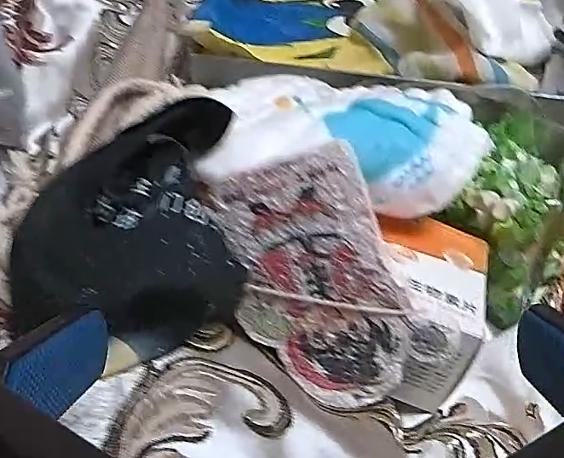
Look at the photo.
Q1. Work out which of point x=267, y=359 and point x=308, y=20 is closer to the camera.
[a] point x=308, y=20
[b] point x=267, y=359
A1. b

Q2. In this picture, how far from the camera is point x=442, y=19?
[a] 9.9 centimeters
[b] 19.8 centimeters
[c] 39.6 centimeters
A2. c

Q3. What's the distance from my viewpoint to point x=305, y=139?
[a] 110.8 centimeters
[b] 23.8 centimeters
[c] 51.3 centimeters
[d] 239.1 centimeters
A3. b

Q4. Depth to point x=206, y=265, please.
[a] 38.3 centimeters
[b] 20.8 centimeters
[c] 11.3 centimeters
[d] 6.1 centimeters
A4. b

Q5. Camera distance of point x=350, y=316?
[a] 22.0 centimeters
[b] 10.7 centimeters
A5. a

